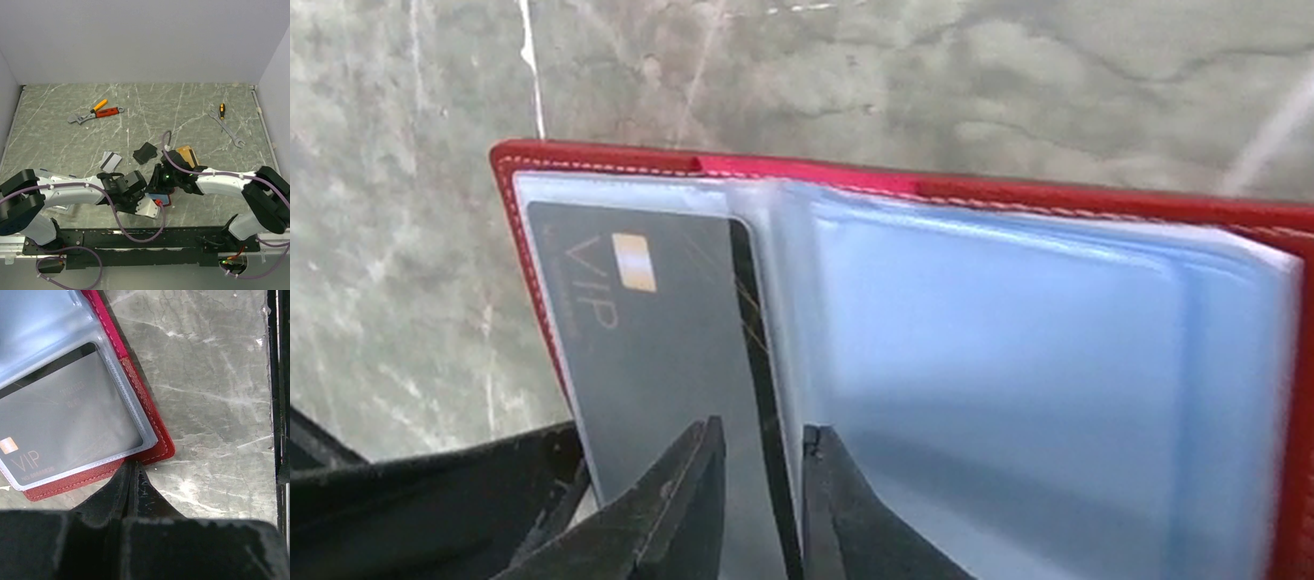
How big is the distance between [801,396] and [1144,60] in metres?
0.079

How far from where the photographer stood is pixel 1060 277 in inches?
4.84

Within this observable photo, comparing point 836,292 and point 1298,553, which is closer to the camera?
point 1298,553

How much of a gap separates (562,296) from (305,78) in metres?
0.113

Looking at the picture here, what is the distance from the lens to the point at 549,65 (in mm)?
178

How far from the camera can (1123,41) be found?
11.1cm

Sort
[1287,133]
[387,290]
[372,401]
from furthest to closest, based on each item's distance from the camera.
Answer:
[372,401]
[387,290]
[1287,133]

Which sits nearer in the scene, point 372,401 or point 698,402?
point 698,402

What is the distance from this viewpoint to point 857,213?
14.0cm

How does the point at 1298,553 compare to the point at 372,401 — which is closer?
the point at 1298,553

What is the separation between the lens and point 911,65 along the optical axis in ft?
0.426

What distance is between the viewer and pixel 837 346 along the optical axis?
0.151 metres

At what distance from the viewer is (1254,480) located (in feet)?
0.383

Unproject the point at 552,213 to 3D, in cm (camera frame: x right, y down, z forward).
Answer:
(-4.8, -1.5, 17.6)

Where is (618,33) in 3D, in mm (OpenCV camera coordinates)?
(-32, -45, 163)

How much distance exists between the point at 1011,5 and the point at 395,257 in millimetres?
193

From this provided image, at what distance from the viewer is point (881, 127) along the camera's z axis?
0.137 m

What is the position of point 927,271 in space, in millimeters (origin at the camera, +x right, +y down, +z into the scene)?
(18, -3, 136)

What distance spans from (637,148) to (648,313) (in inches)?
1.20

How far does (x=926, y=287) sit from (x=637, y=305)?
6.2cm

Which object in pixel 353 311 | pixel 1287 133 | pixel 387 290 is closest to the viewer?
pixel 1287 133

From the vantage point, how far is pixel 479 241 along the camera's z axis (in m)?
0.220

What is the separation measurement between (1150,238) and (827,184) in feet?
0.164
